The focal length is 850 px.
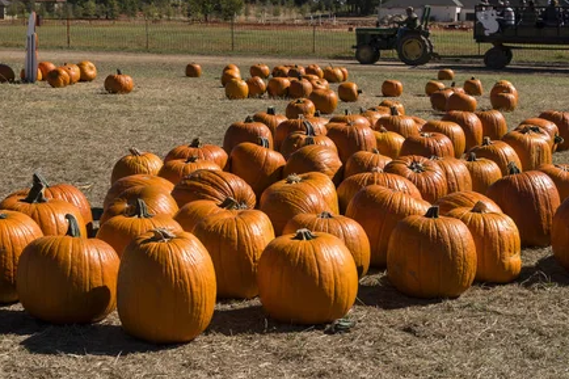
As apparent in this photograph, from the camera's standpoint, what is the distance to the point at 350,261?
5.17 m

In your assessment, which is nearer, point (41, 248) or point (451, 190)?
point (41, 248)

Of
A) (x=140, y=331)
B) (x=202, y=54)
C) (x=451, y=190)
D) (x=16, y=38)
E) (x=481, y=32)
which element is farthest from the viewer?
(x=16, y=38)

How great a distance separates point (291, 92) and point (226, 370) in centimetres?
1304

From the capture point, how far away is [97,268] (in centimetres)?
508

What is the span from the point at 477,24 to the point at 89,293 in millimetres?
24370

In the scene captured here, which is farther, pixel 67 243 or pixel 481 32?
pixel 481 32

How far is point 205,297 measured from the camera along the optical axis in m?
4.82

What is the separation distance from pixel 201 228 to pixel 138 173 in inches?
86.9

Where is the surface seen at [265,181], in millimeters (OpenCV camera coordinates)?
(-171, -71, 7656)

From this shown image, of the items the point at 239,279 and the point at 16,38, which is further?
the point at 16,38

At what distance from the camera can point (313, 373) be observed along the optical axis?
4.36 m

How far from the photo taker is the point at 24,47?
35012 mm

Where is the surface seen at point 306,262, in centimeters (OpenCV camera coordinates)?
(13, 43, 501)

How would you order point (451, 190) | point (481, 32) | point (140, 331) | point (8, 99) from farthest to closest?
1. point (481, 32)
2. point (8, 99)
3. point (451, 190)
4. point (140, 331)

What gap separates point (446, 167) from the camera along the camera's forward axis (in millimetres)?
7197

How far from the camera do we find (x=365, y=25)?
71909 millimetres

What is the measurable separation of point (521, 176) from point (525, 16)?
70.2 ft

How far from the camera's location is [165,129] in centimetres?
1299

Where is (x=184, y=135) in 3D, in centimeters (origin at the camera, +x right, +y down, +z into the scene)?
(-145, -78, 1233)

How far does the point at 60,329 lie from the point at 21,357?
0.47 metres

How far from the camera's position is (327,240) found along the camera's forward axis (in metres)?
5.16

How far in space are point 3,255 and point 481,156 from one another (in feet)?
15.9
